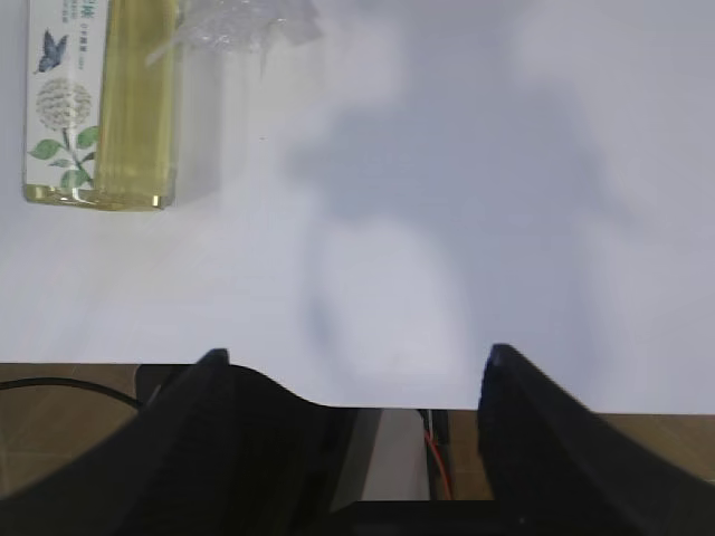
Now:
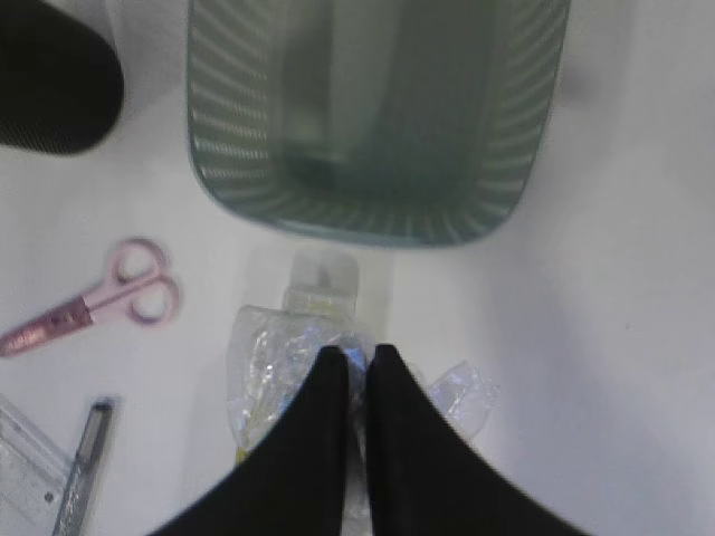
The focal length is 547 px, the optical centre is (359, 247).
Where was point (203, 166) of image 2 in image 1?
out of view
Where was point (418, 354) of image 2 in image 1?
out of view
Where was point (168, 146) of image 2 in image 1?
out of view
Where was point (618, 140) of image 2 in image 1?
out of view
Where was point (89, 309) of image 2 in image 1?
out of view
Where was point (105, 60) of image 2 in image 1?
out of view
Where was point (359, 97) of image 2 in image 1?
out of view
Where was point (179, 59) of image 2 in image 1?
out of view
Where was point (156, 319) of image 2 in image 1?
out of view
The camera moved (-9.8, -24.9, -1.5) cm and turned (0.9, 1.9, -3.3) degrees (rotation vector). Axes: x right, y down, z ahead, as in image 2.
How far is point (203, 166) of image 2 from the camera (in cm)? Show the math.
Same point in image 1: out of view, so can't triangulate
Estimated depth: about 23.9 cm
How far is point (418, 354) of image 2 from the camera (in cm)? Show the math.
Same point in image 1: out of view, so can't triangulate
Estimated depth: about 32.5 cm
